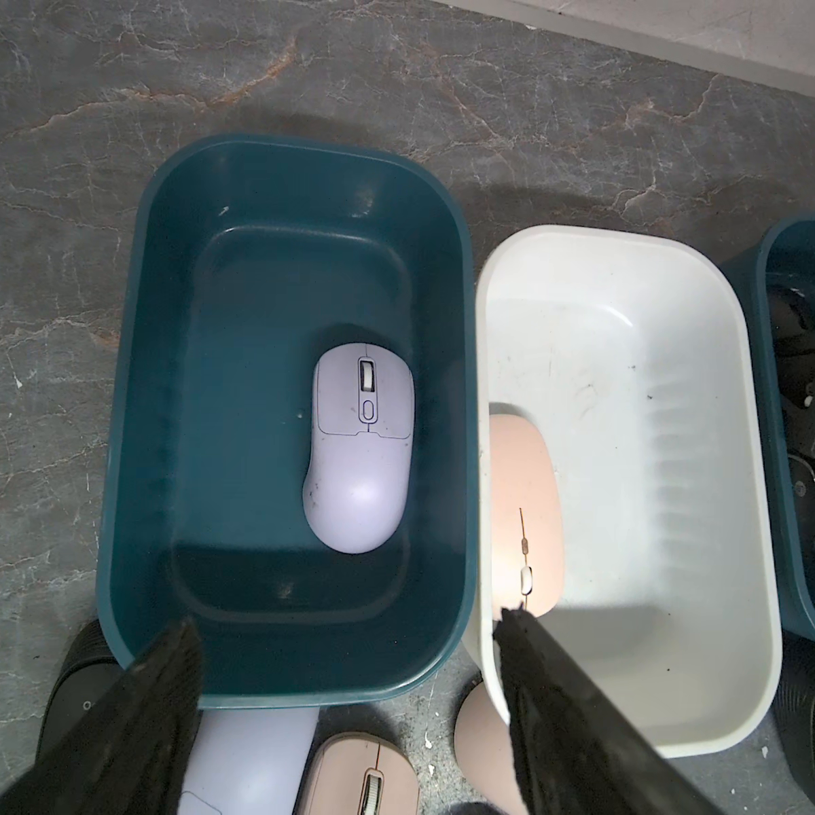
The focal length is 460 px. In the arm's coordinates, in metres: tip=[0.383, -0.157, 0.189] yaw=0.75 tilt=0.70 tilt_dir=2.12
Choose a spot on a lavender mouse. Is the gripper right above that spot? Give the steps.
Lavender mouse: pixel (360, 452)
Going straight down, the gripper lands at: (303, 551)
Gap right in the picture ≈ 0.027 m
Gap up in the picture ≈ 0.049 m
Picture right, in the arm's axes = (cos(yaw), sin(yaw)) = (cos(0.75), sin(0.75)) = (0.732, 0.682)
Picture up, in the arm's axes = (-sin(yaw), cos(yaw)) = (-0.682, 0.732)
Move = gap right · picture right + gap up · picture up = 0.027 · (0.732, 0.682) + 0.049 · (-0.682, 0.732) = (-0.014, 0.054) m
New position = tip + move = (0.383, -0.157) + (-0.014, 0.054) = (0.369, -0.103) m
Distance to move = √((-0.014)² + 0.054²) = 0.056 m
Lined up (within 0.02 m)? 0.056 ≥ 0.02, so no
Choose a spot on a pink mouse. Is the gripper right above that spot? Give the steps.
Pink mouse: pixel (523, 494)
Going straight down, the gripper lands at: (303, 551)
Gap right in the picture ≈ 0.123 m
Gap up in the picture ≈ 0.029 m
Picture right, in the arm's axes = (cos(yaw), sin(yaw)) = (cos(0.75), sin(0.75)) = (0.732, 0.682)
Picture up, in the arm's axes = (-sin(yaw), cos(yaw)) = (-0.682, 0.732)
Move = gap right · picture right + gap up · picture up = 0.123 · (0.732, 0.682) + 0.029 · (-0.682, 0.732) = (0.070, 0.105) m
New position = tip + move = (0.383, -0.157) + (0.070, 0.105) = (0.453, -0.052) m
Distance to move = √(0.070² + 0.105²) = 0.126 m
Lined up (within 0.02 m)? 0.126 ≥ 0.02, so no
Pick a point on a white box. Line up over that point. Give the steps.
White box: pixel (752, 423)
Going straight down, the gripper lands at: (303, 551)
Gap right in the picture ≈ 0.234 m
Gap up in the picture ≈ 0.063 m
Picture right, in the arm's axes = (cos(yaw), sin(yaw)) = (cos(0.75), sin(0.75)) = (0.732, 0.682)
Picture up, in the arm's axes = (-sin(yaw), cos(yaw)) = (-0.682, 0.732)
Move = gap right · picture right + gap up · picture up = 0.234 · (0.732, 0.682) + 0.063 · (-0.682, 0.732) = (0.128, 0.206) m
New position = tip + move = (0.383, -0.157) + (0.128, 0.206) = (0.511, 0.049) m
Distance to move = √(0.128² + 0.206²) = 0.243 m
Lined up before the move (within 0.02 m)? 0.243 ≥ 0.02, so no
